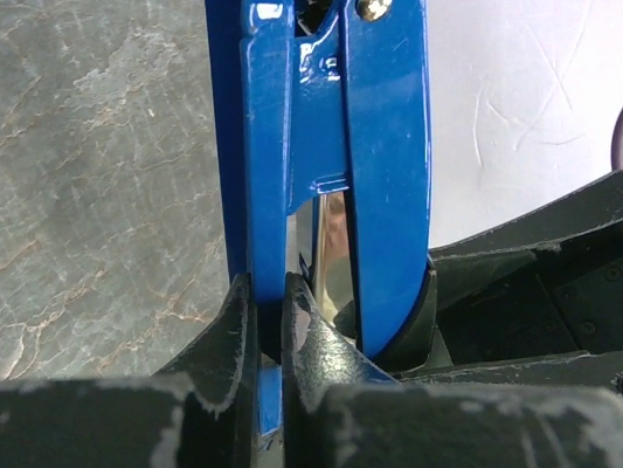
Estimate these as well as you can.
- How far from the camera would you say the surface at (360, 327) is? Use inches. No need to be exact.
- around 6 in
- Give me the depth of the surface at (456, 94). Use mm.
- around 718 mm
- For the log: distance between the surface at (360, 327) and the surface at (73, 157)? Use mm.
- around 192 mm
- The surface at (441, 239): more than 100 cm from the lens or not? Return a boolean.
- false
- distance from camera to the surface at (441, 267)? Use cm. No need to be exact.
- around 18 cm
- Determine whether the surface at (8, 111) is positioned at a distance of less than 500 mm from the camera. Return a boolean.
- true
